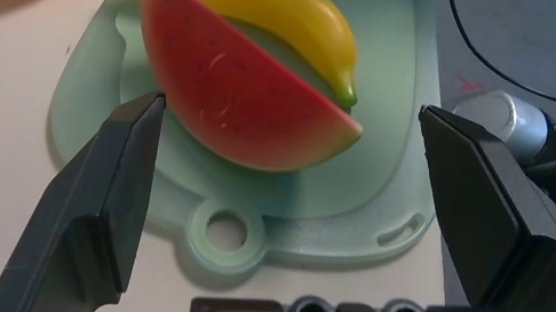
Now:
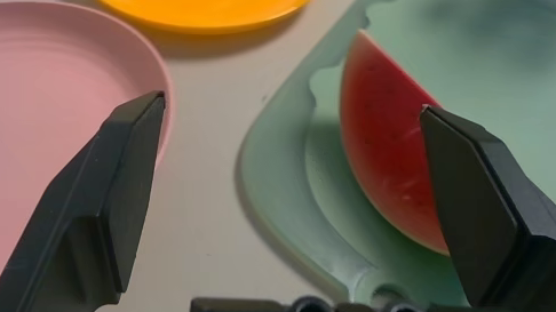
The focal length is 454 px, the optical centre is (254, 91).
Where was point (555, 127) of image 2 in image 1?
[360, 20]
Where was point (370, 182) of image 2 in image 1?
[187, 117]
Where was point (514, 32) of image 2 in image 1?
out of view
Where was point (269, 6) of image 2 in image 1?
out of view
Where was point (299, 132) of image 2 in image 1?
[112, 78]
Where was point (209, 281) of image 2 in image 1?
hidden
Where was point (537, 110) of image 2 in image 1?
[343, 7]
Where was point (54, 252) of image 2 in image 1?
on the gripper
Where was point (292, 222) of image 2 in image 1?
hidden
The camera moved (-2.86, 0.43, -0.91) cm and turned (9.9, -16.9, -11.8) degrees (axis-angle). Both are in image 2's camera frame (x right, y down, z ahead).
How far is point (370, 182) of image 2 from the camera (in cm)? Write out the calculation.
In image 1: (187, 117)
Lens distortion: small
Without the rotation = (187, 117) rotated by (-9.9, 16.9, 11.8) degrees = (309, 196)
Disparity in x = 309 - 370 = -61 px
Pixels from centre = 309 - 254 = 55 px
Depth = (focal length × move right - pixels from centre × move ahead) / disparity = (454 × (-2.86) - 55 × (-0.91)) / (-61) = (-1298.44 - (-50.05)) / (-61) = -1248.39 / (-61) = 20.5 cm
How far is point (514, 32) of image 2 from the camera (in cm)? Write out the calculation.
In image 1: out of view, so can't triangulate
Depth by eye ≈ 34.0 cm
